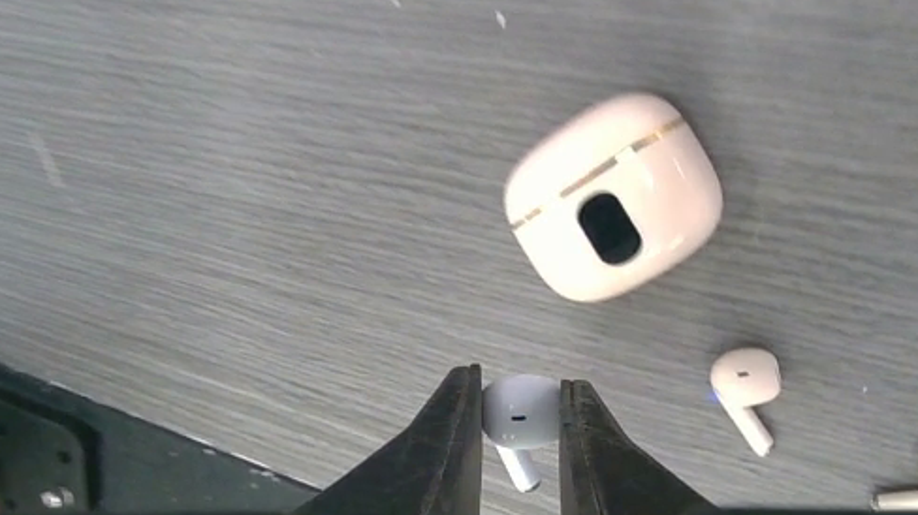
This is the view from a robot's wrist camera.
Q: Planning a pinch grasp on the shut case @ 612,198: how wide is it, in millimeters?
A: Just about 51 millimeters.
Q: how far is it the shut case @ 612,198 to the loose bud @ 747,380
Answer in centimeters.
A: 5.9 centimeters or so.
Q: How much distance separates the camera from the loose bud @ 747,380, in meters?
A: The depth is 0.189 meters.
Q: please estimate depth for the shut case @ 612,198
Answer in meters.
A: Roughly 0.178 meters from the viewpoint.
